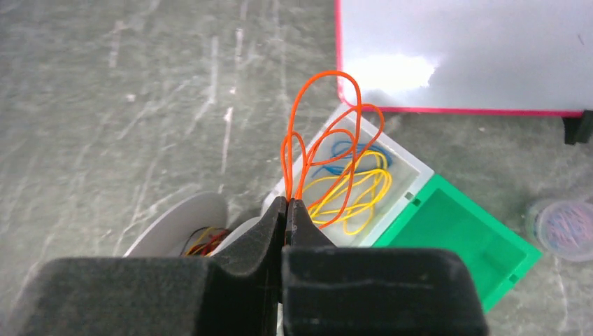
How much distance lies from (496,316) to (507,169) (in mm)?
175

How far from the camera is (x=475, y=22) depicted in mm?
304

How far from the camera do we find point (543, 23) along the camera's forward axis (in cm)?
28.0

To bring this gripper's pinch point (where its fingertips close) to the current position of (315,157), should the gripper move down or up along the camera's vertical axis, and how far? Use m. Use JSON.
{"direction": "up", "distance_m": 0.030}

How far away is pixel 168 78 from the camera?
0.47 meters

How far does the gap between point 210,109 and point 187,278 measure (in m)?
0.45

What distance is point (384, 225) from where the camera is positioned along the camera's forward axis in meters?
0.32

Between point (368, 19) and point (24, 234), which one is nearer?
point (368, 19)

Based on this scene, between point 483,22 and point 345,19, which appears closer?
point 483,22

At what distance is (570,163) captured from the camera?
0.34 m

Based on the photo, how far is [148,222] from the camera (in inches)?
18.74

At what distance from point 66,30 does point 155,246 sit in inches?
18.91

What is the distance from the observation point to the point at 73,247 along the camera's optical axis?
512 millimetres

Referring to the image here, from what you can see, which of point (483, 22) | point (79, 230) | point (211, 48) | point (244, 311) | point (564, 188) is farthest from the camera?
point (79, 230)

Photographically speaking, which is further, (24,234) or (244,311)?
(24,234)

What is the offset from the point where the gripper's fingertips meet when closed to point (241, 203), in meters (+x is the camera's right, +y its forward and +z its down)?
(-0.081, 0.289, 0.034)

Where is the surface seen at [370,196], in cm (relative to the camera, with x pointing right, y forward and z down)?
(8.9, 39.0, 3.8)

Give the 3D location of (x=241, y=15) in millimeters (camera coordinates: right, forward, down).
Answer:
(-89, 444, -223)

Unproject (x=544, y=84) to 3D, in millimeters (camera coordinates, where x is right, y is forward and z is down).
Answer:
(238, 294, -81)

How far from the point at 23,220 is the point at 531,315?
2.611ft

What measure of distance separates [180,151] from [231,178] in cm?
9.5

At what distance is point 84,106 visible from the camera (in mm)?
512

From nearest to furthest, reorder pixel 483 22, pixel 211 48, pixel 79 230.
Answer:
pixel 483 22 < pixel 211 48 < pixel 79 230

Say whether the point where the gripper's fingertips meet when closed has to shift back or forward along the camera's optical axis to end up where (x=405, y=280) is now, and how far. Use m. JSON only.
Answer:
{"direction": "back", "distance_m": 0.118}

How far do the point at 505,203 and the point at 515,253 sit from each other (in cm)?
7.7

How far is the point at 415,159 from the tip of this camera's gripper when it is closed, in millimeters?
202

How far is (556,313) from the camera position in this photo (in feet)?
1.12
